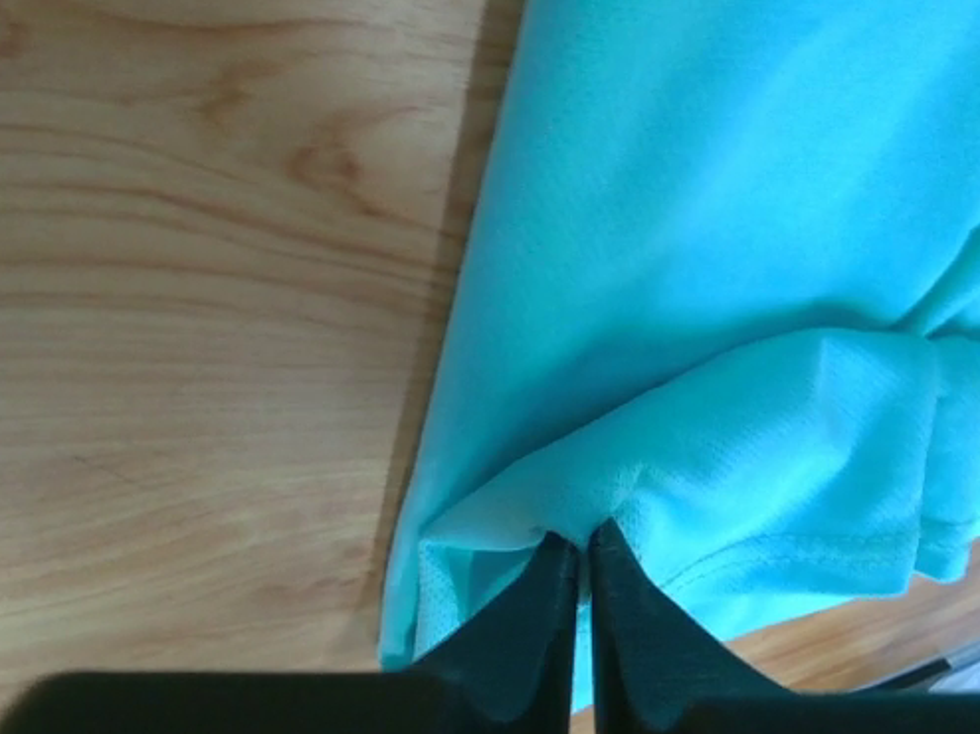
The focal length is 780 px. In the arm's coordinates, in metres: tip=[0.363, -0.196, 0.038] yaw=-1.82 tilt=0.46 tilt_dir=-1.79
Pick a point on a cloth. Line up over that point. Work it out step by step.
Cloth: pixel (775, 242)
Going straight down, the gripper lands at: (541, 458)
Gap right in the picture ≈ 0.053 m
Gap up in the picture ≈ 0.036 m
Picture right, in the arm's axes = (cos(yaw), sin(yaw)) = (cos(-1.82), sin(-1.82)) = (-0.247, -0.969)
Picture up, in the arm's axes = (-sin(yaw), cos(yaw)) = (0.969, -0.247)
Move = gap right * picture right + gap up * picture up = 0.053 * (-0.247, -0.969) + 0.036 * (0.969, -0.247) = (0.022, -0.060) m
Target = tip + move = (0.363, -0.196) + (0.022, -0.060) = (0.385, -0.256) m
Length of the move = sqrt(0.022^2 + (-0.060)^2) = 0.064 m
Already lined up (within 0.02 m)? 0.064 >= 0.02, so no
